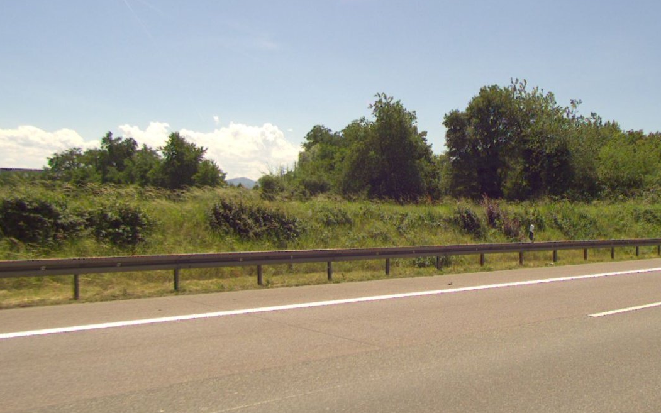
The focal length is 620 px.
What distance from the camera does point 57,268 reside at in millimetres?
11955

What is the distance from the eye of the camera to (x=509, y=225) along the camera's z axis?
24730mm

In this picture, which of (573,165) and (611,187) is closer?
(611,187)

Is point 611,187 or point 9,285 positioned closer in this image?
point 9,285

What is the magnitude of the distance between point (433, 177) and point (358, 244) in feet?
169

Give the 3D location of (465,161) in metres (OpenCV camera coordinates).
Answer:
(13.25, -4.20, 60.09)

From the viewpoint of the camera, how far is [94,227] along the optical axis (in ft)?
52.4

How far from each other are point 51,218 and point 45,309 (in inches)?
195

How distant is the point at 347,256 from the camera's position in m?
15.8

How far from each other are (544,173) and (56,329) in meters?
50.2

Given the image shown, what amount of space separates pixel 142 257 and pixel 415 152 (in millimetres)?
57441

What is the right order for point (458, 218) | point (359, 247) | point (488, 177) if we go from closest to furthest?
point (359, 247) → point (458, 218) → point (488, 177)

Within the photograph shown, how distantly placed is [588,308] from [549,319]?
151 centimetres

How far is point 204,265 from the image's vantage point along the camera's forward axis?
13592 millimetres

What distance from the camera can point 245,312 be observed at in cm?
1003

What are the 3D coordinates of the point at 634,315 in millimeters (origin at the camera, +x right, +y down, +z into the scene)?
(4735, 1630, 9358)

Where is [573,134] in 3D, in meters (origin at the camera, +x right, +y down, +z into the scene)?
(21.21, -6.00, 52.92)

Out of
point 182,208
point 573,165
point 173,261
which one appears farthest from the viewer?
point 573,165

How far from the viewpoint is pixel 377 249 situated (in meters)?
16.5

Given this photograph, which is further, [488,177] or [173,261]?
[488,177]

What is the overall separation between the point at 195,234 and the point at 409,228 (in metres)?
8.07

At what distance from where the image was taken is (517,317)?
361 inches

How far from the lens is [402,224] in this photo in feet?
71.6
